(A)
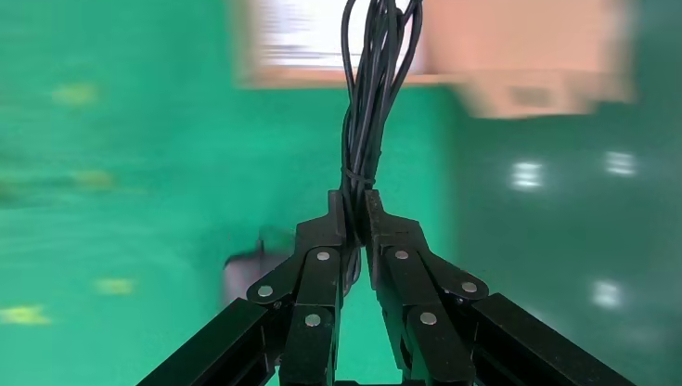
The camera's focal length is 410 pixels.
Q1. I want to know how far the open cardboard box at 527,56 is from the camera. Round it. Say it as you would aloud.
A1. Thirty-nine centimetres

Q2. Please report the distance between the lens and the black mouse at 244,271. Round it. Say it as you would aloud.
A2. Thirty-two centimetres

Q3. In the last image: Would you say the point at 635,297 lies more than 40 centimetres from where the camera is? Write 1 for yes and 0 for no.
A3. 1

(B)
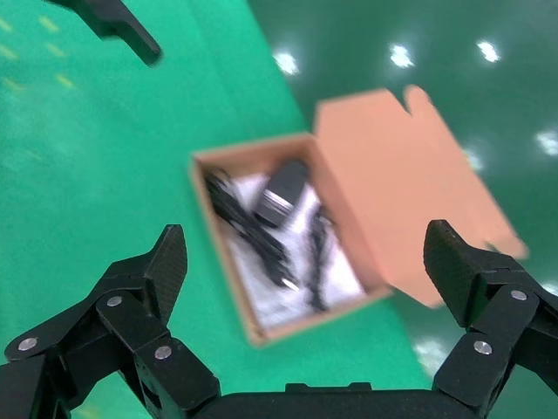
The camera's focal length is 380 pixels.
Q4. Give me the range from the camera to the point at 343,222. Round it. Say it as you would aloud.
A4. Fifty-one centimetres

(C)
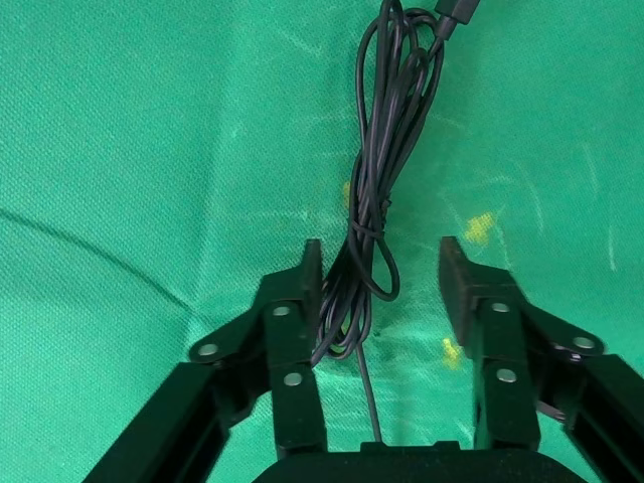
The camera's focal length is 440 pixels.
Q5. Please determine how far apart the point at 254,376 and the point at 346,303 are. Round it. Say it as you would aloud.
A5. Seven centimetres

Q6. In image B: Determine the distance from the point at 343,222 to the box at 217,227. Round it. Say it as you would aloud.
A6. Seventeen centimetres

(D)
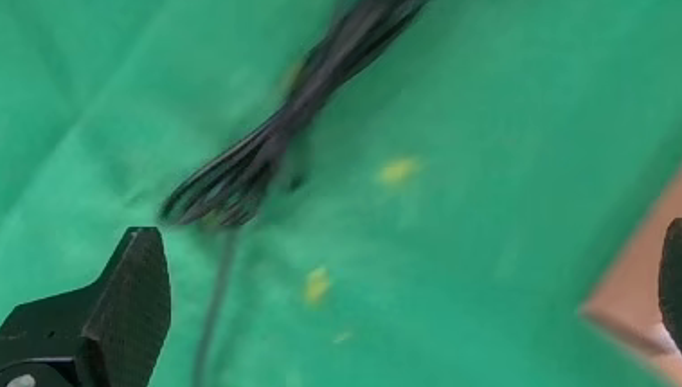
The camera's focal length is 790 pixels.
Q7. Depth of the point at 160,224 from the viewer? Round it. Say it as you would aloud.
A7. Thirty centimetres

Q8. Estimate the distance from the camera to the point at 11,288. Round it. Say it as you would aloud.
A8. Twenty-nine centimetres

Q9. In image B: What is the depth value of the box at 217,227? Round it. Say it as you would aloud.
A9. Forty-eight centimetres

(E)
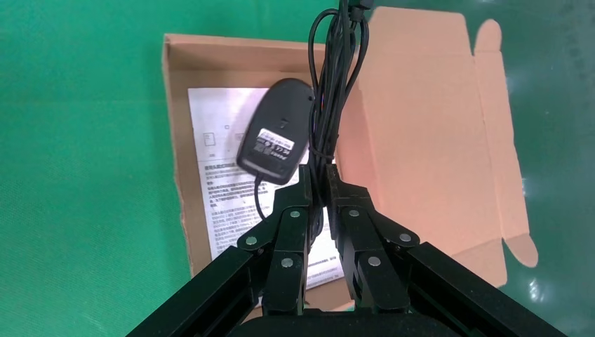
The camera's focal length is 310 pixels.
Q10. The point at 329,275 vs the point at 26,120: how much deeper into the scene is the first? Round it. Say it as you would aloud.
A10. Ten centimetres

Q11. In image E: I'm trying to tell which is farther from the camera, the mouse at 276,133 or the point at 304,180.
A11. The mouse at 276,133

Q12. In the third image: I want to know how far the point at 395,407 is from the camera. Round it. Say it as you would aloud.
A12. Twenty centimetres

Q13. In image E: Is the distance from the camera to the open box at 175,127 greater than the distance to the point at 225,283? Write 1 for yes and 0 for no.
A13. 1

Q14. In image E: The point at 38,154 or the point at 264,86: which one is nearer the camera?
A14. The point at 38,154

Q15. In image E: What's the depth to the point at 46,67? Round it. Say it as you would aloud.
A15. Twenty-three centimetres

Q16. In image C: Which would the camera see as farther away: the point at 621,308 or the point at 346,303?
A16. The point at 621,308

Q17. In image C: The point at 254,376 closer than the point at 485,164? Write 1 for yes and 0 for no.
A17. 1

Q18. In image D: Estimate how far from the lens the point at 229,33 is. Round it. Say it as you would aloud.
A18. Twenty-nine centimetres

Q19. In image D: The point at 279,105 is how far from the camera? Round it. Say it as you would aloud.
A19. Thirty centimetres

